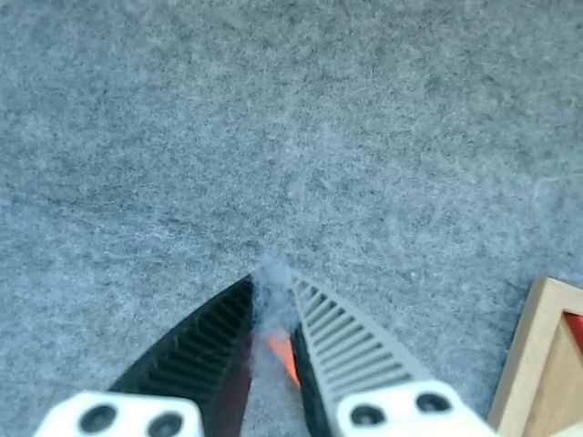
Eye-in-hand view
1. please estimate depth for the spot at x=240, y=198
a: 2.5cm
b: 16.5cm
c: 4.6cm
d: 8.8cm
b: 16.5cm
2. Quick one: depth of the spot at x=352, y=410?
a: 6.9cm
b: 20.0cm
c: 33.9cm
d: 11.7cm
a: 6.9cm
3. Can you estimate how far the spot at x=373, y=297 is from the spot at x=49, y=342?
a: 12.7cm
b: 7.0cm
a: 12.7cm
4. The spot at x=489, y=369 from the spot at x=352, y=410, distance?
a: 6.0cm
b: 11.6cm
b: 11.6cm
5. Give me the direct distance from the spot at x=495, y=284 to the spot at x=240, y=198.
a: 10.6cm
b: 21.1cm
a: 10.6cm
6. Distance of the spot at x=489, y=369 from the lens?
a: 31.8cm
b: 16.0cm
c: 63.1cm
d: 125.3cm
b: 16.0cm
